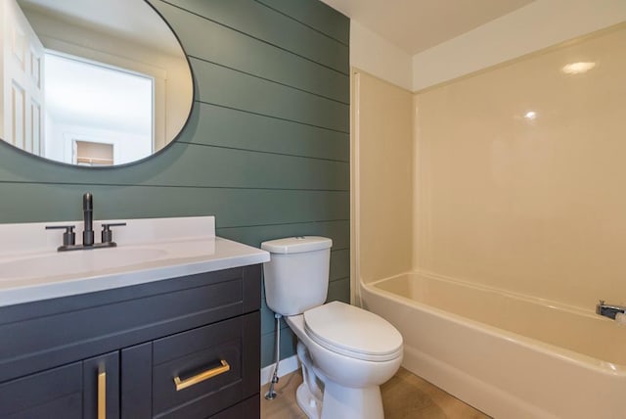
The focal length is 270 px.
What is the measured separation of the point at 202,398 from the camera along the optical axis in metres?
0.81

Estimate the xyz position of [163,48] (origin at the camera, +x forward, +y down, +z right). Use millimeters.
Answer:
(1230, -721, -668)

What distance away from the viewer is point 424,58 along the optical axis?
2.34 metres

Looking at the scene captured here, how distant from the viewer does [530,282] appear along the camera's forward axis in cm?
181

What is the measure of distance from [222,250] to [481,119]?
2.05 meters

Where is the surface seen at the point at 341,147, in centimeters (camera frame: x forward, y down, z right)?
(192, -43, 20)

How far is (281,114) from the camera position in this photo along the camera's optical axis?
160cm

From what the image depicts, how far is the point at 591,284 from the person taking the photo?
160 cm

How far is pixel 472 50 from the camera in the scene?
80.4 inches

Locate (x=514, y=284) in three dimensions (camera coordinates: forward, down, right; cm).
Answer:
(188, 51, 138)

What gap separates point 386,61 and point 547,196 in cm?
148

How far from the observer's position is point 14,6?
37.7 inches

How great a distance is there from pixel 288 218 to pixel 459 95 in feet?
5.50

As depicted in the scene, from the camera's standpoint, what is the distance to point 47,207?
1007mm

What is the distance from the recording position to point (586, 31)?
156 cm

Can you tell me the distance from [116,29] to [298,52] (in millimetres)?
931

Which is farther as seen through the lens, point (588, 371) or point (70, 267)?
point (588, 371)

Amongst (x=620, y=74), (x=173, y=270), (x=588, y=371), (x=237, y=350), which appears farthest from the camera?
(x=620, y=74)

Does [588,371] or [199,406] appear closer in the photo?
[199,406]

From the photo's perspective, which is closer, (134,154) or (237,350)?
(237,350)

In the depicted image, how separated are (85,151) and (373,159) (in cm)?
170

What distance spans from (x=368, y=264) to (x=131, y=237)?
1522 millimetres

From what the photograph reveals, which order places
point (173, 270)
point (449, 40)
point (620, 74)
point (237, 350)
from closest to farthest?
point (173, 270)
point (237, 350)
point (620, 74)
point (449, 40)
